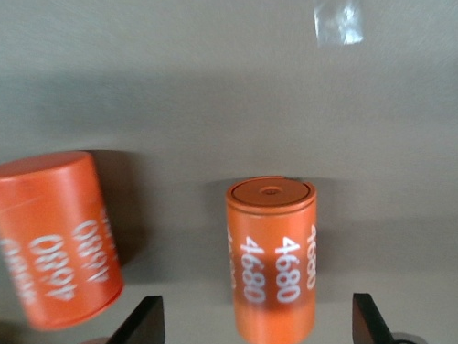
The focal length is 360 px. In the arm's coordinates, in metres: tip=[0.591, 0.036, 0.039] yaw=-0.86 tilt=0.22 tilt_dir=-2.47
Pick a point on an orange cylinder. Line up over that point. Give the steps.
Orange cylinder: at (44, 198)
Spot straight below the gripper: (260, 293)
Gap right in the image ≈ -0.099 m
Gap up in the image ≈ 0.049 m
Image right, in the arm's axes = (cos(yaw), sin(yaw)) = (cos(-0.86), sin(-0.86)) = (0.652, -0.758)
Image up, in the arm's axes = (-sin(yaw), cos(yaw)) = (0.758, 0.652)
Move = gap right × image right + gap up × image up = -0.099 × (0.652, -0.758) + 0.049 × (0.758, 0.652) = (-0.027, 0.107) m
Goal = tip + move = (0.591, 0.036) + (-0.027, 0.107) = (0.564, 0.143) m
Distance to move = √((-0.027)² + 0.107²) = 0.110 m
Lined up to begin with (within 0.02 m)? 0.110 ≥ 0.02, so no
